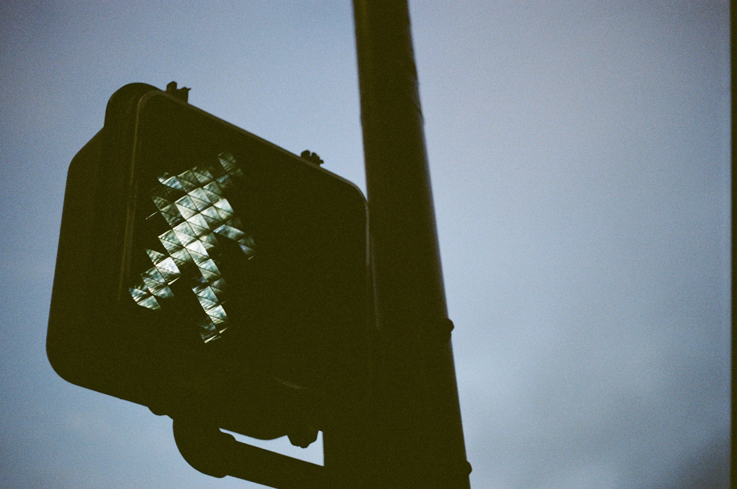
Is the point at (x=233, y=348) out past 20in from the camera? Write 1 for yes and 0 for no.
1
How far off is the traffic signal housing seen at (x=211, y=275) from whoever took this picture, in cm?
123.4
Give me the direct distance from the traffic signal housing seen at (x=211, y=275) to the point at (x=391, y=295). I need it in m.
0.321
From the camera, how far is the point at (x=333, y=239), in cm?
147.6
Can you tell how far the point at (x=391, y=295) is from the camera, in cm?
141.6
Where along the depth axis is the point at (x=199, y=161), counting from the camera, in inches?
49.8
